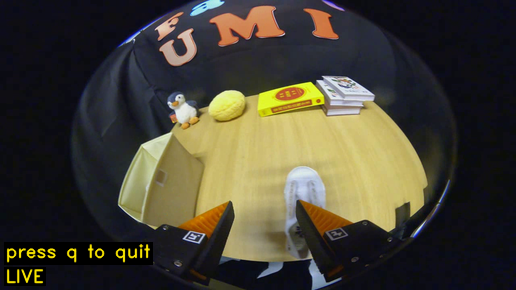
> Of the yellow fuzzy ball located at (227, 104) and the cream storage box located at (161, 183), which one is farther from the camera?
The yellow fuzzy ball lies farther out.
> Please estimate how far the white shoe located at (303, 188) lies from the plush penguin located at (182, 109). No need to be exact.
~67 cm
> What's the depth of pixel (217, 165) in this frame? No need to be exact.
41 cm, roughly.
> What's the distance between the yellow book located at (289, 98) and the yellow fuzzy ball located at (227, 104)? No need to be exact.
Roughly 25 cm in a straight line.
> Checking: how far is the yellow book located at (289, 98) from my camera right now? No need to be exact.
48 cm, roughly.
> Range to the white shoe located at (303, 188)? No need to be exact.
It's about 24 cm away.
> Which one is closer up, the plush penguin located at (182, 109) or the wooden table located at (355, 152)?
That's the wooden table.
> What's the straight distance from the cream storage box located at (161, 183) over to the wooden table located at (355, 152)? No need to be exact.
That's roughly 51 cm.
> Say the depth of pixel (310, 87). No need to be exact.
Approximately 49 cm.
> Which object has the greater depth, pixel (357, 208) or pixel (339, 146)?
Pixel (339, 146), it's more distant.
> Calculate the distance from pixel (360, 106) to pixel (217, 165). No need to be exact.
About 59 cm apart.
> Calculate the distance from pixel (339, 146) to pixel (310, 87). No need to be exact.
About 34 cm apart.
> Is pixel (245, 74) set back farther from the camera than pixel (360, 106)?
Yep
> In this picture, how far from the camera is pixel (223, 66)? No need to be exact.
Estimated at 59 cm.
